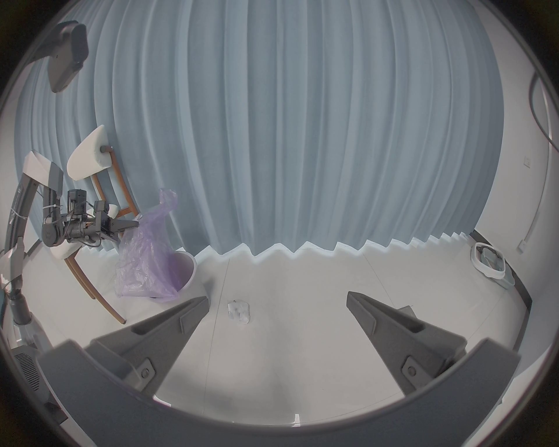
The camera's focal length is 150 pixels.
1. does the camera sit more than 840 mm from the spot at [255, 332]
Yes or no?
No.
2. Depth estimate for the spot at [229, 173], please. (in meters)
The camera is 0.636 m from the spot at [229, 173].
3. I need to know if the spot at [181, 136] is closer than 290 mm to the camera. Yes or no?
No.
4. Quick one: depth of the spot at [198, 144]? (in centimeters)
The camera is 48.6 cm from the spot at [198, 144].
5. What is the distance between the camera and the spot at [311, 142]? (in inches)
I'd say 20.4 in.
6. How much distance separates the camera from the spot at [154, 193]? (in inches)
Approximately 24.2 in.
